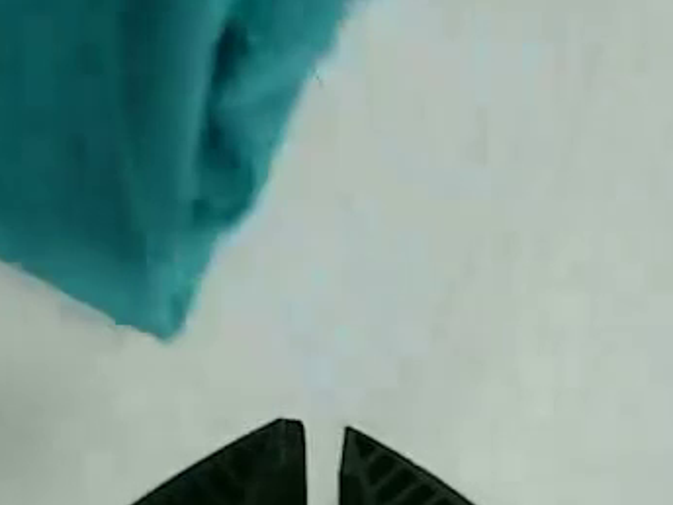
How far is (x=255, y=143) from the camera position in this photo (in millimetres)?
170

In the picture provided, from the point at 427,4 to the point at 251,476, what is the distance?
0.323 ft

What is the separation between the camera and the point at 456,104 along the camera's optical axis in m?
0.176

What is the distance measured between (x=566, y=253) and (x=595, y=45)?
0.042m

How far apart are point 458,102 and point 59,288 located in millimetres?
85

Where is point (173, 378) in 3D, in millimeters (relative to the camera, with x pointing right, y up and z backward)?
(-33, -25, -176)

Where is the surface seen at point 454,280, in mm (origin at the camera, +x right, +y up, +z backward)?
(25, -6, -183)

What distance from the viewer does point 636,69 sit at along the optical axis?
0.181 m

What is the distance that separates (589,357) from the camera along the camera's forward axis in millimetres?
191

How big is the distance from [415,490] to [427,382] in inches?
2.80

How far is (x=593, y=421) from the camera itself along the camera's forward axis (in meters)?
0.194

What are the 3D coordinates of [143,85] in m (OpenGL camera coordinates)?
(-0.035, 0.030, -0.162)

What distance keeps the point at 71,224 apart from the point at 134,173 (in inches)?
0.60

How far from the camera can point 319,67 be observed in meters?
0.171

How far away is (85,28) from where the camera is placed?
0.161 m

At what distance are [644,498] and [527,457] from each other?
0.032 meters

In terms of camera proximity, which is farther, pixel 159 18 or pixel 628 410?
pixel 628 410

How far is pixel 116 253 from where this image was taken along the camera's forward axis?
16.8 cm

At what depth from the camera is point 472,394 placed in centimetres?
18.8

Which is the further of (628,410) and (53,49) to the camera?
(628,410)
